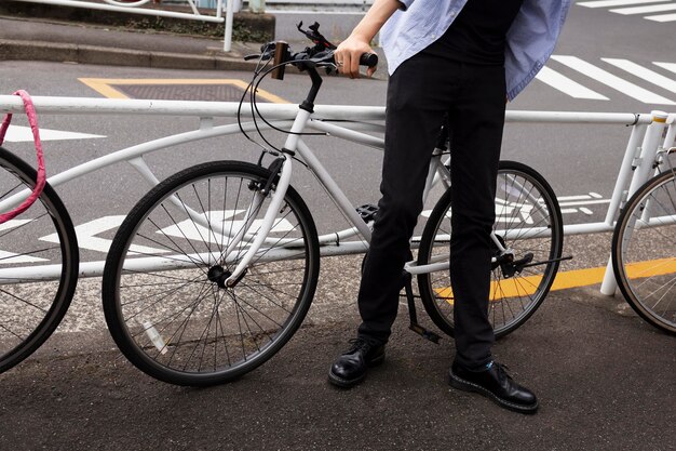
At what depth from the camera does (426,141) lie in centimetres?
292

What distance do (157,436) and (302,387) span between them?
62 cm

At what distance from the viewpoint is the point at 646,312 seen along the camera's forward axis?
3.88 m

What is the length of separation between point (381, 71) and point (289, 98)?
7.73ft

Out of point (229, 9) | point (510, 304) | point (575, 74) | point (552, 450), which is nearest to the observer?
point (552, 450)

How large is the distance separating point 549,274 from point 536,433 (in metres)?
0.96

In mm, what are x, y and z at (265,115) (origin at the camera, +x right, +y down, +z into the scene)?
(-269, -406, 3049)

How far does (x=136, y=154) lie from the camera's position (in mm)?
2896

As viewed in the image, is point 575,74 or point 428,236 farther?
point 575,74

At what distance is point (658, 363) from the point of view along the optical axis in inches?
143

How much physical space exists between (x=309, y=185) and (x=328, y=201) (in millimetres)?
260

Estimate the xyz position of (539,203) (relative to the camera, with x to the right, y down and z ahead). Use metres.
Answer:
(0.90, -0.10, 3.69)

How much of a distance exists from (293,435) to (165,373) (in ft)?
1.71

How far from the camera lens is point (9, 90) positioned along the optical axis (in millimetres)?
7363

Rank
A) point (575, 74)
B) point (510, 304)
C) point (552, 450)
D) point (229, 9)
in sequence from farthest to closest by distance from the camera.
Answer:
1. point (575, 74)
2. point (229, 9)
3. point (510, 304)
4. point (552, 450)

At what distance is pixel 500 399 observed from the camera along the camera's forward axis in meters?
3.17

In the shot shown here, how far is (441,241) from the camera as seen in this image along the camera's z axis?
3.46m

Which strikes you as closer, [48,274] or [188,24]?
[48,274]

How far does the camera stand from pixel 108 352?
10.7ft

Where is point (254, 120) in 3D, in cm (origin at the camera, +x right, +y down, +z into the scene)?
(-31, -38, 301)

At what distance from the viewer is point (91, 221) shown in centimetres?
485

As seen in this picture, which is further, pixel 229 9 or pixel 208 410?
pixel 229 9

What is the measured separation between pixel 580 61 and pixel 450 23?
433 inches
